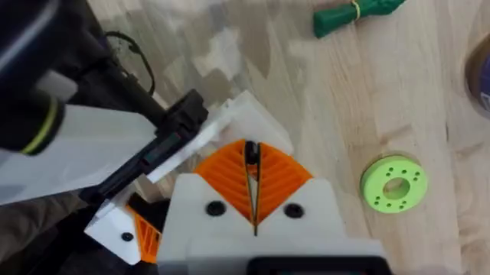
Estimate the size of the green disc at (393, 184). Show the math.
Real size ≈ 8.8 cm
Edge pixels: (362, 194), (425, 174)
Size in the image = √((425 - 362)² + (194 - 174)²) = 66 px
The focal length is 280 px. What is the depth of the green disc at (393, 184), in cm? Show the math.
Distance from the camera = focal length × real size / size in the image = 280 × 8.8 / 66 = 37.3 cm
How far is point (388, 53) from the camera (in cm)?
34.4
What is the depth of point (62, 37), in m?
0.07
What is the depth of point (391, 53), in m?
0.34
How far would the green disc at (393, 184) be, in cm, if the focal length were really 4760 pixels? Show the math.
Distance from the camera = focal length × real size / size in the image = 4760 × 8.8 / 66 = 634.7 cm
